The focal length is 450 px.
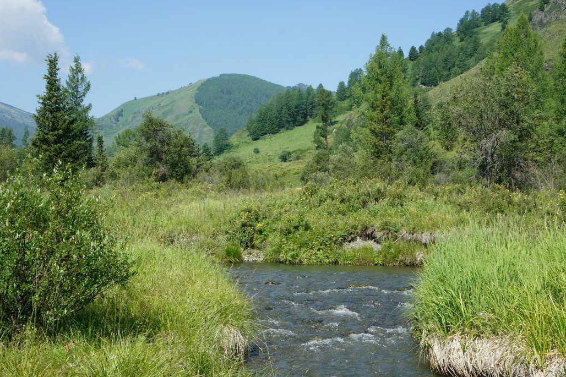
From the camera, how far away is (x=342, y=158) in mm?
44259

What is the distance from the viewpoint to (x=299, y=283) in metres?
13.1

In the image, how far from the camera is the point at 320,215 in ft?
67.2

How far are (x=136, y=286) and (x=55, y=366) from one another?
3009 millimetres

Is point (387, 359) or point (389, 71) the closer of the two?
point (387, 359)

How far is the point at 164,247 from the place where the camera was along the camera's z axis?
1073 cm

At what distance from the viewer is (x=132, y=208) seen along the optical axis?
779 inches

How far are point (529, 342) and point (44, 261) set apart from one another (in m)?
5.58

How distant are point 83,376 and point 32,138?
4538 cm

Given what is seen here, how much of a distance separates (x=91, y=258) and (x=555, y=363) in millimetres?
5277

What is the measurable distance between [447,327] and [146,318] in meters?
4.29

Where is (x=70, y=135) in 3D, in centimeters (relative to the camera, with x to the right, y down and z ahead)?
(-2019, -502, 4387)

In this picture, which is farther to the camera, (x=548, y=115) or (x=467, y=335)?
(x=548, y=115)

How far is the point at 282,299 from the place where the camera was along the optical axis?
1105cm

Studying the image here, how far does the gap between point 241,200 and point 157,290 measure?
15.1 meters

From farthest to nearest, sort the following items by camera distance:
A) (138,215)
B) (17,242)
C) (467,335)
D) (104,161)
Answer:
(104,161), (138,215), (467,335), (17,242)

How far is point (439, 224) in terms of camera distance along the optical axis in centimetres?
1691

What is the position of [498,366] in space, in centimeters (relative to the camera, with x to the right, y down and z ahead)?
(277, 229, 571)

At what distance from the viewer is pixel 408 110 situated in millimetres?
51144

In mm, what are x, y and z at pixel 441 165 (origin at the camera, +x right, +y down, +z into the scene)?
(12737, -1807, 35923)

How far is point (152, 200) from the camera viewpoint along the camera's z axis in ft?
70.9

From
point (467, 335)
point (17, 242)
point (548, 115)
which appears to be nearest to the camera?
point (17, 242)

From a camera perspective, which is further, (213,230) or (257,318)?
(213,230)
